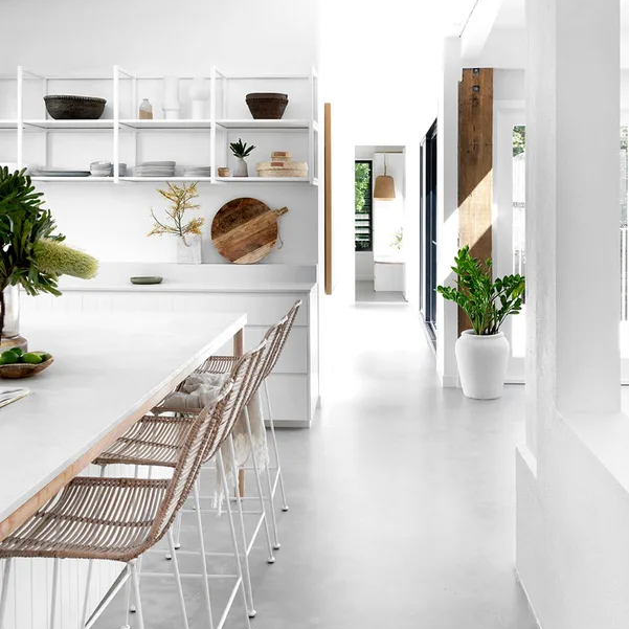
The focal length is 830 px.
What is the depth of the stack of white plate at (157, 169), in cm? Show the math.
Edges: (134, 169), (175, 169)
Actual size ~ 26.2 cm
Size in the image = 175 - 134 = 41 px
Depth = focal length * actual size / size in the image = 830 * 26.2 / 41 = 530.4 cm
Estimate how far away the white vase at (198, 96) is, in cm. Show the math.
Edges: (198, 77), (198, 120)
Actual size ~ 27.3 cm
Size in the image = 120 - 77 = 43 px
Depth = focal length * actual size / size in the image = 830 * 27.3 / 43 = 527.0 cm
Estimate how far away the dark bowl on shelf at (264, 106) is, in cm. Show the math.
Edges: (245, 103), (288, 103)
Actual size ~ 27.0 cm
Size in the image = 288 - 245 = 43 px
Depth = focal length * actual size / size in the image = 830 * 27.0 / 43 = 521.2 cm
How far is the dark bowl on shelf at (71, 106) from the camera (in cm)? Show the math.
Edges: (45, 106), (105, 106)
Actual size ~ 38.1 cm
Size in the image = 105 - 45 = 60 px
Depth = focal length * actual size / size in the image = 830 * 38.1 / 60 = 527.0 cm
